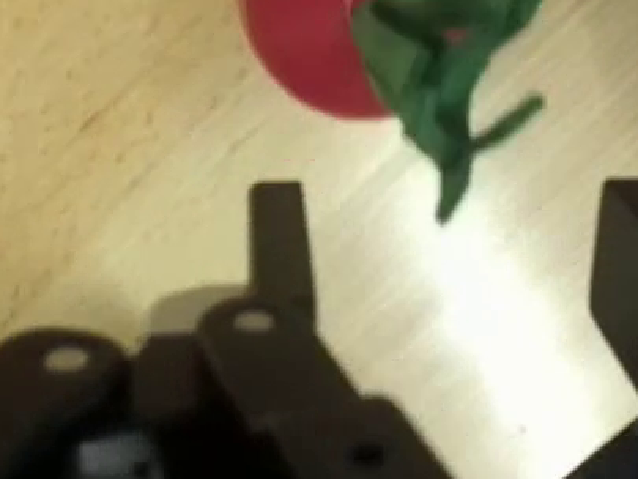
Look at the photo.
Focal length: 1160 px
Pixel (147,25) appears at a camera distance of 10.2 in.
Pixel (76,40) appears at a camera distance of 10.1 in.
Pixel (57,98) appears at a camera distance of 10.4 in.
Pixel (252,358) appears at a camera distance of 4.5 in.
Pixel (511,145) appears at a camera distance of 11.5 in.
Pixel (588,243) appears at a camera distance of 12.2 in.
